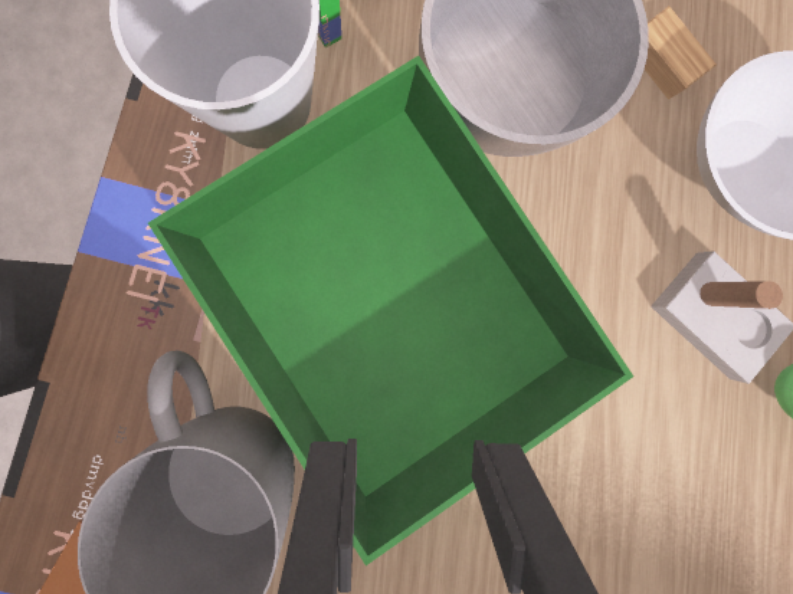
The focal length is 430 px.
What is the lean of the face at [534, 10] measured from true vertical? about 89°
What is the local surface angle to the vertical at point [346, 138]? about 1°
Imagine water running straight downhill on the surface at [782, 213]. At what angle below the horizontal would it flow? about 48°
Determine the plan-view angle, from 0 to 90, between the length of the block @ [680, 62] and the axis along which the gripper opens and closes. about 52°
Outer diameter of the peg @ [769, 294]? about 1.4cm
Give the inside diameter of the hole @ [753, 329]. about 2.3cm
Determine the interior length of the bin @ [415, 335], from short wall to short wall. about 17.8cm
